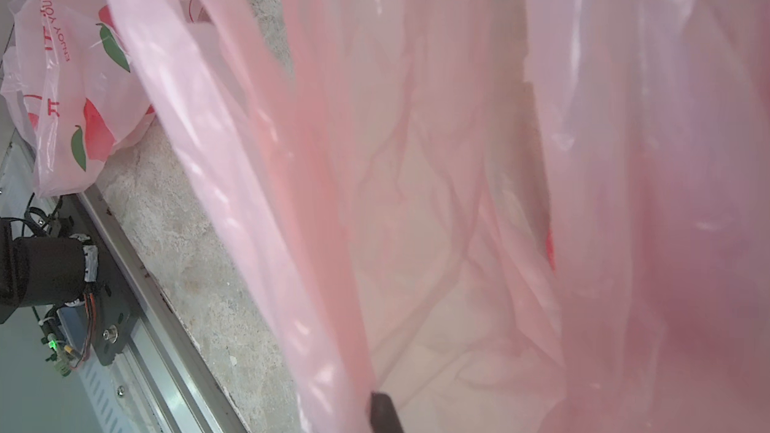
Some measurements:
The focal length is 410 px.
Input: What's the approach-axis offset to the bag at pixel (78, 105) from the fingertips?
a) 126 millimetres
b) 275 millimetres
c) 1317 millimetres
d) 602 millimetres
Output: b)
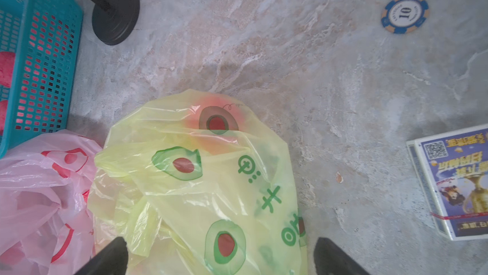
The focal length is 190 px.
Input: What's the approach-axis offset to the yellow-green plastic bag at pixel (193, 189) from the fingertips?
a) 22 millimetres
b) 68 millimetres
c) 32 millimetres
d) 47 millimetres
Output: b)
